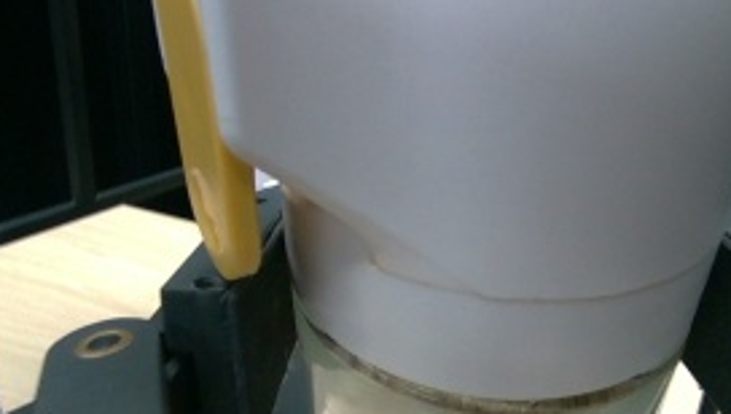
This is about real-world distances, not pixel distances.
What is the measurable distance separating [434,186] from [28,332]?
42.3cm

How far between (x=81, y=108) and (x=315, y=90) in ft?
1.039

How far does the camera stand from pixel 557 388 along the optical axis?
0.211 ft

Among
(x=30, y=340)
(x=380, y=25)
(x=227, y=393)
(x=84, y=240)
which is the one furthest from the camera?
(x=84, y=240)

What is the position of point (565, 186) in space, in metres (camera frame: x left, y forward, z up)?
(-0.018, 0.052, 0.002)

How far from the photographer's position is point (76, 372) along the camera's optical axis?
0.067 m

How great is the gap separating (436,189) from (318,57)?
0.051 feet

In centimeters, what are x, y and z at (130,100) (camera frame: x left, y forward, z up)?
(58.1, 151.4, 26.7)

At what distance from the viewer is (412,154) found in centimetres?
5.2

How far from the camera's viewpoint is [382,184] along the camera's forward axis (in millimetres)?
55

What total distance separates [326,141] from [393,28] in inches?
0.50

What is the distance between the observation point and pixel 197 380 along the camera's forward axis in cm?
7.4

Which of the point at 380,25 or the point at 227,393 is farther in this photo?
the point at 227,393

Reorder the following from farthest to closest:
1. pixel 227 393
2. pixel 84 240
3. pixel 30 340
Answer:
pixel 84 240
pixel 30 340
pixel 227 393

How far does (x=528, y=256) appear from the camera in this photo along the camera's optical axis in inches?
2.19

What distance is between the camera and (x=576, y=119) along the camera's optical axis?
0.158 ft

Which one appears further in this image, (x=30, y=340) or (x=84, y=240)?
(x=84, y=240)

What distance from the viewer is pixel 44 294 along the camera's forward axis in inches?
17.64

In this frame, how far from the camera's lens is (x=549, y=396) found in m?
0.065

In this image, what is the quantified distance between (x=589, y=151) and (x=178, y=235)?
21.00 inches

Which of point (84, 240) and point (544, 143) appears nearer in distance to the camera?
point (544, 143)

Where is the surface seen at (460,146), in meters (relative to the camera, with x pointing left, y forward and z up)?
(-0.008, 0.051, 0.005)
